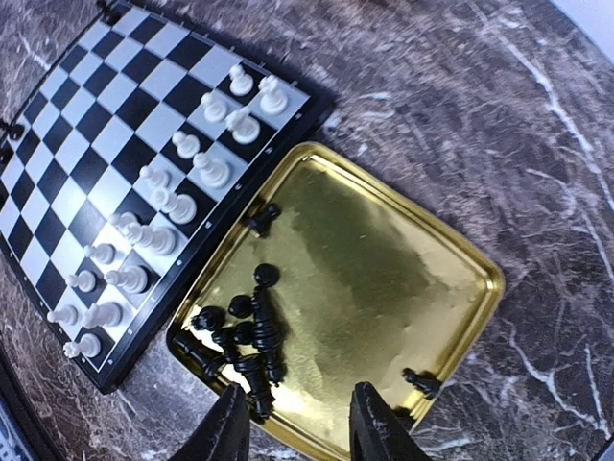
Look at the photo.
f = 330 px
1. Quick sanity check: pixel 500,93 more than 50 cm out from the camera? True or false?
False.
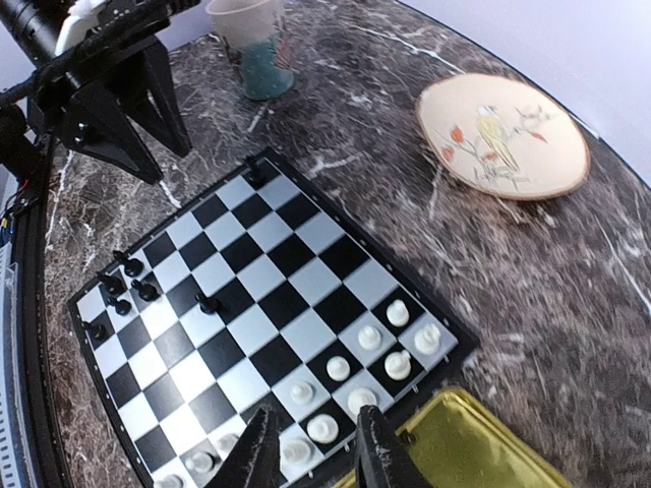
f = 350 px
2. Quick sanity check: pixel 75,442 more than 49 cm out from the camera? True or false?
False.
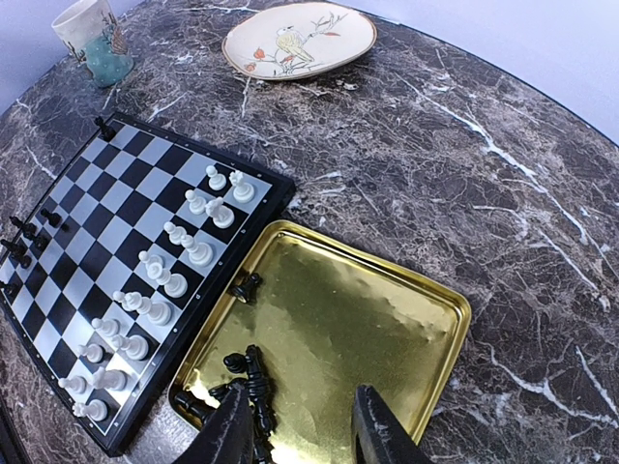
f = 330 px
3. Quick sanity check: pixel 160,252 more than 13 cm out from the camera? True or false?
True.
